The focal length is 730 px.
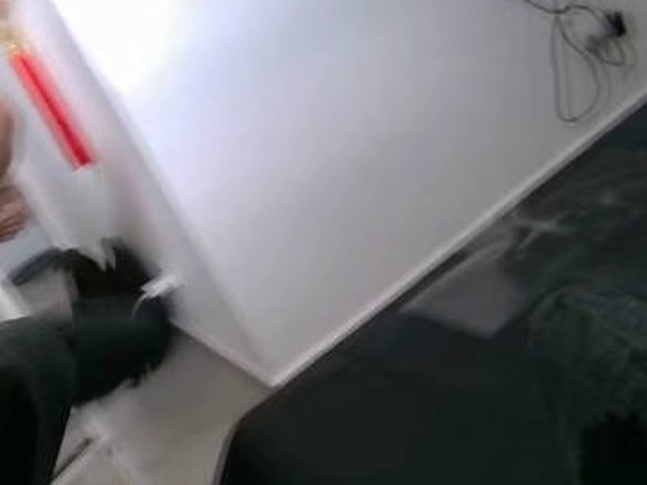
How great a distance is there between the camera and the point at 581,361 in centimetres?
8.8

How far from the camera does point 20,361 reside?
79mm

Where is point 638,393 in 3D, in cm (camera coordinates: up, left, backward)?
(-1.6, -3.3, -7.9)

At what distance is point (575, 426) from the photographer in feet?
0.294

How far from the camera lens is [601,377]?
0.277 ft

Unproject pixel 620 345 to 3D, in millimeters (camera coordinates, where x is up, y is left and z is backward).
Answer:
(-11, -32, -81)

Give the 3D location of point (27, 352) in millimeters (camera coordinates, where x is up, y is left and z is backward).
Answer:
(-13, 35, -82)

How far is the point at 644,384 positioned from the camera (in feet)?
0.256

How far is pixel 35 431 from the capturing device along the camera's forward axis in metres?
0.080

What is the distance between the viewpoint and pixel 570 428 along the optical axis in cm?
9.1

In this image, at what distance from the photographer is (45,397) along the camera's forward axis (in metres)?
0.084

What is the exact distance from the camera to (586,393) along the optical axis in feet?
0.286
